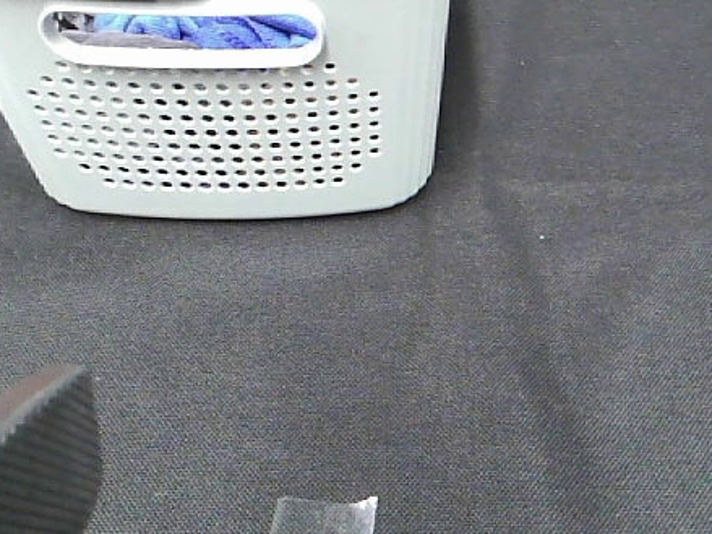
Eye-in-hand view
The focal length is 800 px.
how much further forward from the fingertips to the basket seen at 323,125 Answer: Around 297mm
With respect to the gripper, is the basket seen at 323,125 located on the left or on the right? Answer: Left
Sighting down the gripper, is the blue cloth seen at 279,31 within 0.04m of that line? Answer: Nope
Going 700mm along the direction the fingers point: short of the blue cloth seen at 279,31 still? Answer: Nope
